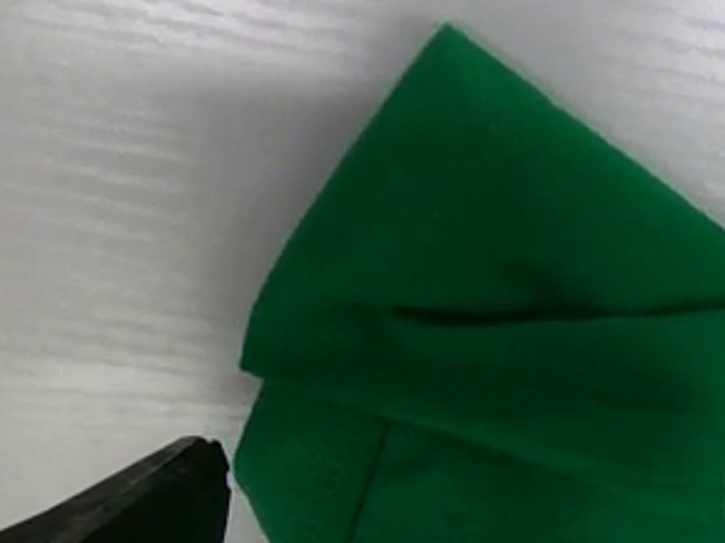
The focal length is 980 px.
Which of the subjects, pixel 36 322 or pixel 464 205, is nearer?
pixel 464 205

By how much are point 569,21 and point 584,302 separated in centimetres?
4.4

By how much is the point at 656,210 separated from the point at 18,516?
126 mm

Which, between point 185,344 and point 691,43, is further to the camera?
point 185,344

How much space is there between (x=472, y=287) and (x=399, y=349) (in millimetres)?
15

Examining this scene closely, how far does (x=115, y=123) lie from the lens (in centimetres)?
16.0

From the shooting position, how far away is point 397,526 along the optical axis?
0.173m

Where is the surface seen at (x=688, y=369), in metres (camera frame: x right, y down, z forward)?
(0.054, 0.016, 0.154)

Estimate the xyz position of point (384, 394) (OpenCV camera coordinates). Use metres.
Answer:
(0.004, 0.020, 0.161)

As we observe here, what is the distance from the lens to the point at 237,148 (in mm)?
160

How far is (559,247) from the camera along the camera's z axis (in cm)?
15.2

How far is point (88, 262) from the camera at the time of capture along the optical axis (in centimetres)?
16.8

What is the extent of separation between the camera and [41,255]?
0.553 ft

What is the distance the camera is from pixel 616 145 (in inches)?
6.08

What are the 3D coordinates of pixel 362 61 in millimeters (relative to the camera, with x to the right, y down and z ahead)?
(0, -32, 154)

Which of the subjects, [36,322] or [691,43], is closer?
[691,43]

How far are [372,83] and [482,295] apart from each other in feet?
0.121

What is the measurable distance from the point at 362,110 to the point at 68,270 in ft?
0.182

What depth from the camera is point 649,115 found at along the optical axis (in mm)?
153

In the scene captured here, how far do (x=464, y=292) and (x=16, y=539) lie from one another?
0.247 feet

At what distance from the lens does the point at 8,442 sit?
18.1 cm
